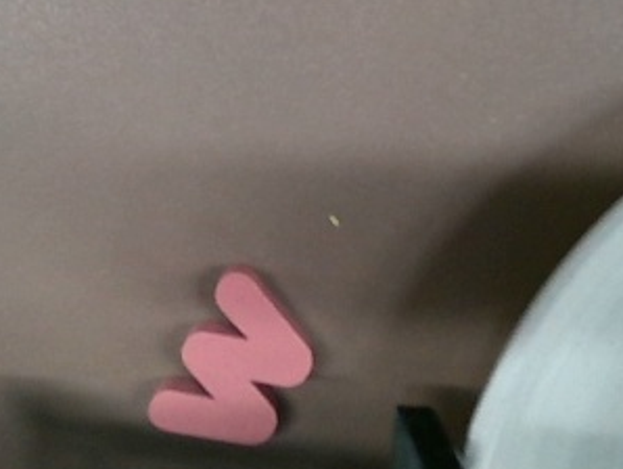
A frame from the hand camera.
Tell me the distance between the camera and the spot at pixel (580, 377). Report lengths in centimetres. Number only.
16.4

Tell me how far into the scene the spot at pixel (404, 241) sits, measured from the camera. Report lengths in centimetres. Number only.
17.3

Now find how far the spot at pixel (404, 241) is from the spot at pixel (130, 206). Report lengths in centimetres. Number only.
5.8

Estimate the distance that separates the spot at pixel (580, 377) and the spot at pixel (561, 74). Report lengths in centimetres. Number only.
6.0

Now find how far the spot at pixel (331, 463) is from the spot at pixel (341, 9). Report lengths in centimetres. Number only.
9.7

